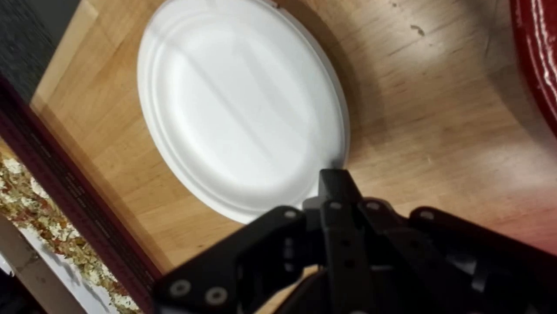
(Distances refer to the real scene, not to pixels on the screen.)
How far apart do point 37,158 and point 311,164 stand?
32.8 centimetres

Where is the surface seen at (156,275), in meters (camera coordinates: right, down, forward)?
(-0.150, 0.145, 0.391)

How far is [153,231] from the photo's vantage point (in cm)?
35.8

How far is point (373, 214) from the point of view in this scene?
0.398 ft

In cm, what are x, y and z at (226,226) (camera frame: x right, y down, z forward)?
(-4.6, 6.2, 28.1)

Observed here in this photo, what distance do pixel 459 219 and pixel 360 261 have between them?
0.053 m

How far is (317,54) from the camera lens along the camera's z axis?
157 millimetres

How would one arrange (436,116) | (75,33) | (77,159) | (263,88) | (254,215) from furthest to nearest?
(77,159) → (75,33) → (254,215) → (263,88) → (436,116)

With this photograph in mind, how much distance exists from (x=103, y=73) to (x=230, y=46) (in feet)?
0.487

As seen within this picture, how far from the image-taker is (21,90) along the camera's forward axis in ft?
1.181

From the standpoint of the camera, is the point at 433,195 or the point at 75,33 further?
the point at 75,33

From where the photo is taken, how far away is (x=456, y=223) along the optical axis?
0.115m

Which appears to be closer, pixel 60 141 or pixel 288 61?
pixel 288 61

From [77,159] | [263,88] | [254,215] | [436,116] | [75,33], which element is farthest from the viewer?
[77,159]

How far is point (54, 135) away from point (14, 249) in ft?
1.473

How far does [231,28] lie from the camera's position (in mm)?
174

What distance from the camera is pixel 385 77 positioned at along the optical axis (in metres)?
0.155

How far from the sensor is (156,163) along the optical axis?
0.291m

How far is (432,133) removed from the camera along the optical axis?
15.5cm

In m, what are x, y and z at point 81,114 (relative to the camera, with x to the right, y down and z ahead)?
(-0.197, -0.042, 0.318)

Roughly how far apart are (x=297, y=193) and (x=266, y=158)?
0.099 feet

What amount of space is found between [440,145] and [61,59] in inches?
12.53

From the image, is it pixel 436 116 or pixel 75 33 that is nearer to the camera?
pixel 436 116
